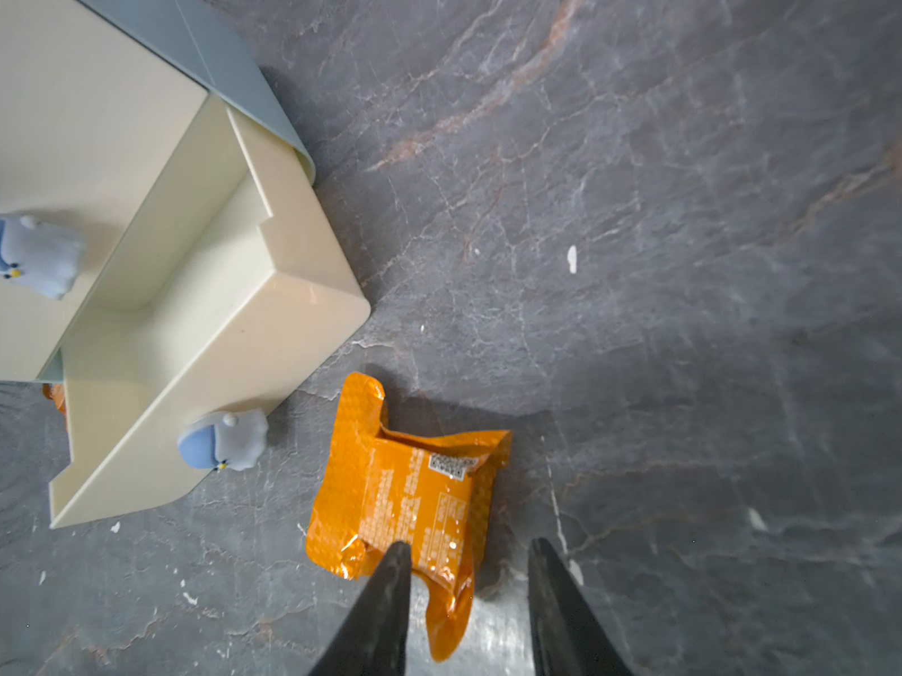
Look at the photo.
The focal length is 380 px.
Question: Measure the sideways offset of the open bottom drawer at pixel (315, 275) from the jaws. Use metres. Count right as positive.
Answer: -0.057

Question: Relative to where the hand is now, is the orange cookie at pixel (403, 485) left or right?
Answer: left

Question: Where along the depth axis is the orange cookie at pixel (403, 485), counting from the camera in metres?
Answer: 0.124

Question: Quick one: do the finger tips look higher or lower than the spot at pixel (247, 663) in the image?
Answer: higher

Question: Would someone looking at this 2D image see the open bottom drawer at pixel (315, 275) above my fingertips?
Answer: yes

